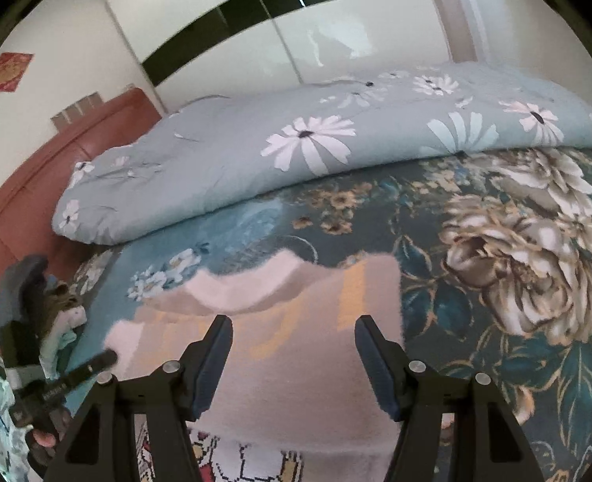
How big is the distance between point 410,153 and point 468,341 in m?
0.30

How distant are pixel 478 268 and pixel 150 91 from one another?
2230mm

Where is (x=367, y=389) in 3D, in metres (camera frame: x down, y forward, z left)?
(0.100, 0.137, -0.050)

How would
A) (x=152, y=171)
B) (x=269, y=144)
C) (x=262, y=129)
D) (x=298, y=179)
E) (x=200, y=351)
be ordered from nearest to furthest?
(x=200, y=351) < (x=298, y=179) < (x=269, y=144) < (x=262, y=129) < (x=152, y=171)

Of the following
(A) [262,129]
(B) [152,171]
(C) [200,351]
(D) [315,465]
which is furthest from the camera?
(B) [152,171]

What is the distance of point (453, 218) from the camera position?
24.5 centimetres

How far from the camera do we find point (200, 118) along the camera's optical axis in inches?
42.68

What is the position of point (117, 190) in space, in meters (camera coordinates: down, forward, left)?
(-0.208, 0.728, 0.678)

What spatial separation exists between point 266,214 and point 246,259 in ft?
0.32

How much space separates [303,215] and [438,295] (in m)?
0.22

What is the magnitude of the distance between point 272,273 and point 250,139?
0.43 meters

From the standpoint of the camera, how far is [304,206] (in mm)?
376

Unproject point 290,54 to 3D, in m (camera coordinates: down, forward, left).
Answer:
(-1.223, 1.233, 0.030)

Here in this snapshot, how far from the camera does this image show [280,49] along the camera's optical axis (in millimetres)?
1215

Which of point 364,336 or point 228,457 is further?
point 228,457

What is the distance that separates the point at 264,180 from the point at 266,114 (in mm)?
467

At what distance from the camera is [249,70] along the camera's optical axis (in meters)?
1.34

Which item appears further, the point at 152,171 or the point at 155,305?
the point at 152,171

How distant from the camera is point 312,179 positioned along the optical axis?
424mm

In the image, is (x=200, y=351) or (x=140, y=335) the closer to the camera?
(x=200, y=351)

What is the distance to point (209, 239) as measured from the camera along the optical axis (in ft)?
1.39

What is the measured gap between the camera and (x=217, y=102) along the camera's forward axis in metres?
1.23

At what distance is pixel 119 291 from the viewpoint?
0.45 meters
